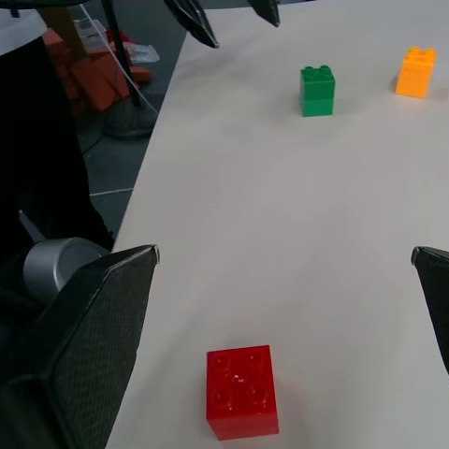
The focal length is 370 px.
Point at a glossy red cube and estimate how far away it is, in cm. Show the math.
Location: (240, 383)
Edge pixels: (207, 396), (274, 389)
Span in the image = √((274 - 207)² + (396 - 389)²) = 67 px
Real span ≈ 2.8 cm
Distance = focal length × real span / span in the image = 370 × 2.8 / 67 = 15.5 cm
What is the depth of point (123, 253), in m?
0.087
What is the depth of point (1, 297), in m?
0.311
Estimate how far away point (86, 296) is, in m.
0.065
